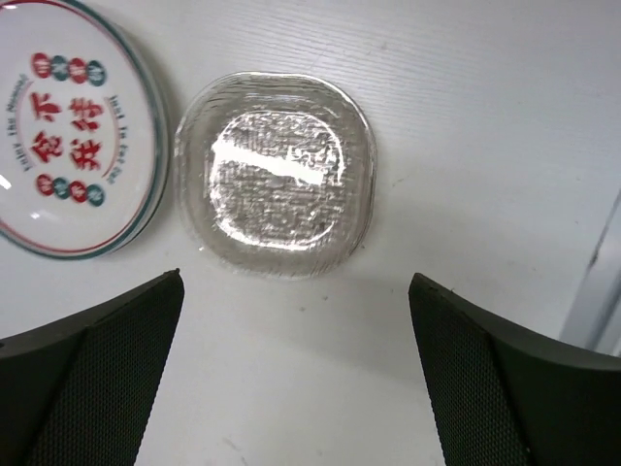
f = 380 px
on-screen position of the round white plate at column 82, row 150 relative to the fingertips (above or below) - above
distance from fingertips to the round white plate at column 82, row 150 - 25.9 centimeters
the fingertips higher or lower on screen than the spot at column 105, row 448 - higher
